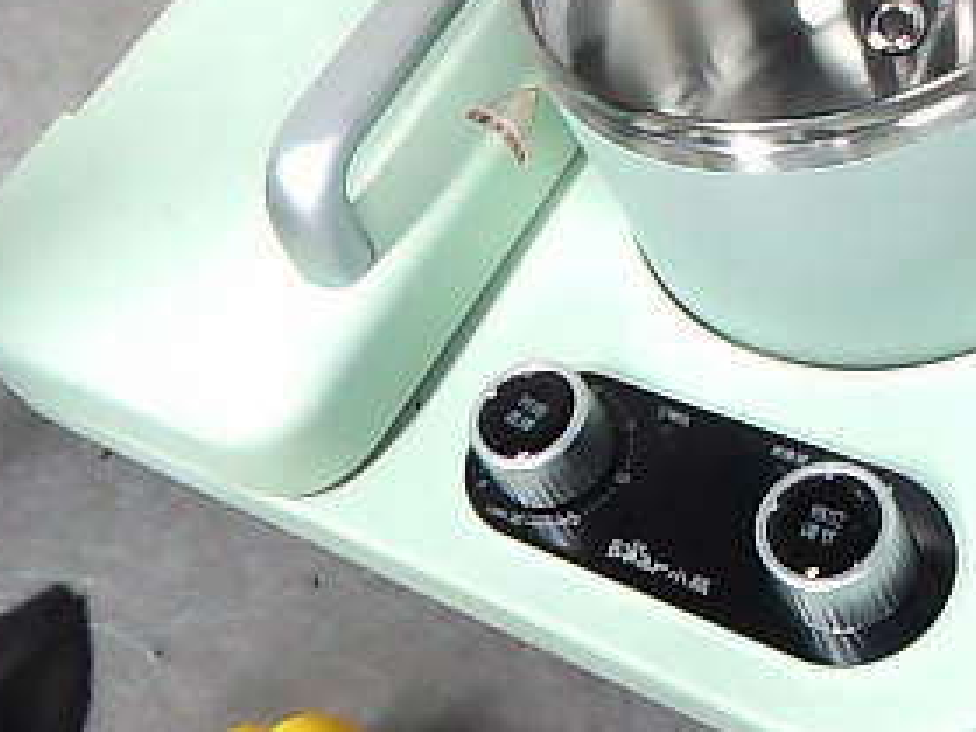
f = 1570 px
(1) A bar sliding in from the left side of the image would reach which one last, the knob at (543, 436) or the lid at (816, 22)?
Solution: the lid
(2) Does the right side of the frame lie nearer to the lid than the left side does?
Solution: yes
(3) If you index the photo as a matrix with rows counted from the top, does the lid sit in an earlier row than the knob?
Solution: yes
